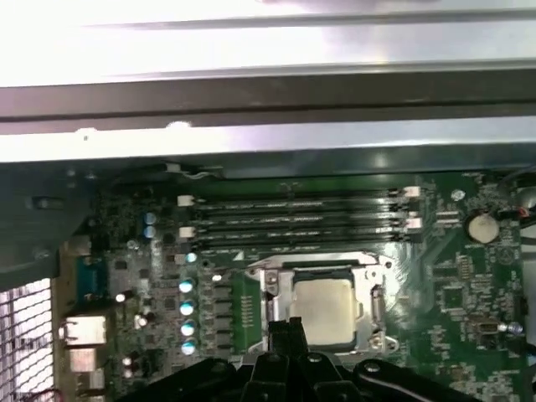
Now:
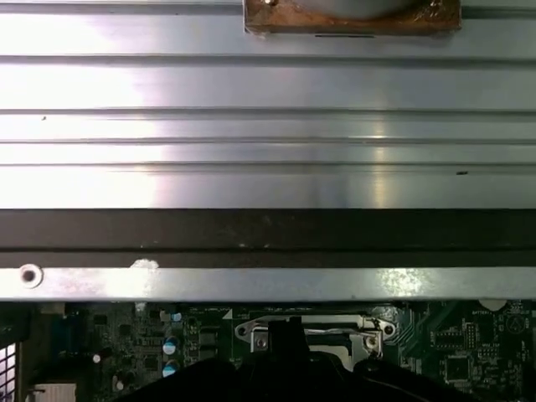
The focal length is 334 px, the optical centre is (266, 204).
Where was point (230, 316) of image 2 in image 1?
[241, 258]
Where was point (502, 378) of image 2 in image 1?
[494, 305]
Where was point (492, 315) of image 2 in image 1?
[484, 248]
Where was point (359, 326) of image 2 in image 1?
[361, 262]
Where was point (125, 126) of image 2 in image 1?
hidden
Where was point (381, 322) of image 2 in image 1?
[381, 257]
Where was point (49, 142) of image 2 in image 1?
hidden
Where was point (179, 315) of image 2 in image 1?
[193, 256]
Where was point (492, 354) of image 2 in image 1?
[485, 284]
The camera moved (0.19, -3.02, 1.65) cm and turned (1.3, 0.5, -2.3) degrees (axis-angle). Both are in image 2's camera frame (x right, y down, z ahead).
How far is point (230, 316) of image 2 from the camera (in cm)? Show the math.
Same point in image 1: (241, 258)
Lens distortion: small
With the camera's turn undone = (241, 258) rotated by (-1.3, -0.5, 2.3) degrees = (236, 265)
Shift in y = 265 − 316 = -51 px
Pixels from centre = 265 − 204 = 61 px
Depth = (focal length × move down − pixels from centre × move ahead) / shift = (334 × (-3.02) − 61 × 1.65) / (-51) = (-1008.68 − 100.65) / (-51) = -1109.33 / (-51) = 21.8 cm
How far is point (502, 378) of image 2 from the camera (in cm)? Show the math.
Same point in image 1: (494, 305)
Lens distortion: small
With the camera's turn undone = (494, 305) rotated by (-1.3, -0.5, 2.3) degrees = (487, 322)
Shift in y = 322 − 378 = -56 px
Pixels from centre = 322 − 204 = 118 px
Depth = (focal length × move down − pixels from centre × move ahead) / shift = (334 × (-3.02) − 118 × 1.65) / (-56) = (-1008.68 − 194.7) / (-56) = -1203.38 / (-56) = 21.5 cm
